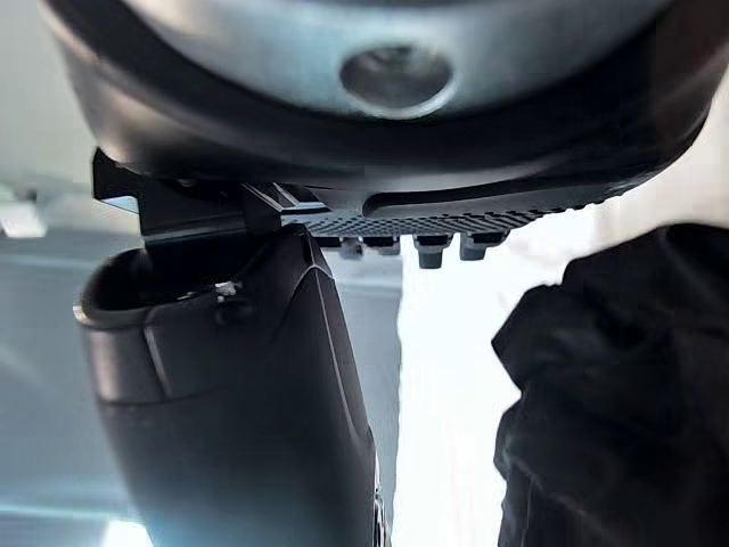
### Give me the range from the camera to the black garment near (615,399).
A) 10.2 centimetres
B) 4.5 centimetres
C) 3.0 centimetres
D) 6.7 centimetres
A

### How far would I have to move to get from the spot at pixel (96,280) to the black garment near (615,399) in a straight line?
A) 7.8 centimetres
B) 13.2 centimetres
B

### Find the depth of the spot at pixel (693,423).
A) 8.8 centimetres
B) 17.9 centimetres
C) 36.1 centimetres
A

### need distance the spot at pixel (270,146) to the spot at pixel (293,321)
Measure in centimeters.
3.1 centimetres

